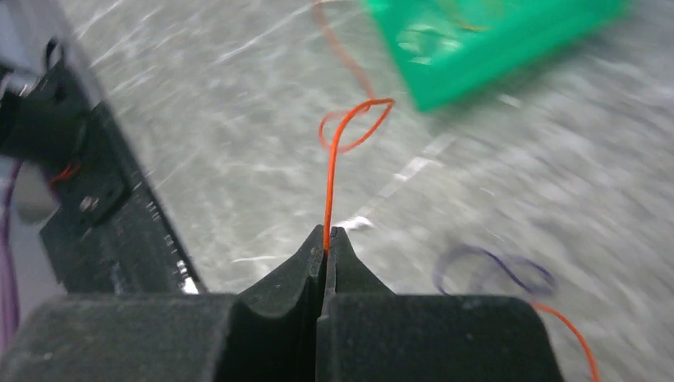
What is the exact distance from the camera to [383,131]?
25.3 centimetres

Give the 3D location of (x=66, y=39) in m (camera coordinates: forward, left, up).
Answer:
(0.413, 0.315, 0.175)

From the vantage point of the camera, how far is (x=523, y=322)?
1.23 inches

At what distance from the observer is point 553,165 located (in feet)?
0.69

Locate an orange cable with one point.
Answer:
(332,170)

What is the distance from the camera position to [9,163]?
39.7 centimetres

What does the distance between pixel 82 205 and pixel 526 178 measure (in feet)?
1.23

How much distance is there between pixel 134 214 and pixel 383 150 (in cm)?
23.2

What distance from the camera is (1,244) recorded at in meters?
0.37

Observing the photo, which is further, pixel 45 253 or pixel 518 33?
pixel 45 253

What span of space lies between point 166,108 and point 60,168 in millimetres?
124

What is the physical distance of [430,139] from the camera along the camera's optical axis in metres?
0.24

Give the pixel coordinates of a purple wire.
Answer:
[507,270]

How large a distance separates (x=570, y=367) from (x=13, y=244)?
49.6cm

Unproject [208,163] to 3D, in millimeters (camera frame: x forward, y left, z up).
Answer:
(304, 109, 24)

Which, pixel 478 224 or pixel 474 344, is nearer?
pixel 474 344

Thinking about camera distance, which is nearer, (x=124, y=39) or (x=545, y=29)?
(x=545, y=29)

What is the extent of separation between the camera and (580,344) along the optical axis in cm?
18.9

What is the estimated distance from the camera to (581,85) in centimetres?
21.2
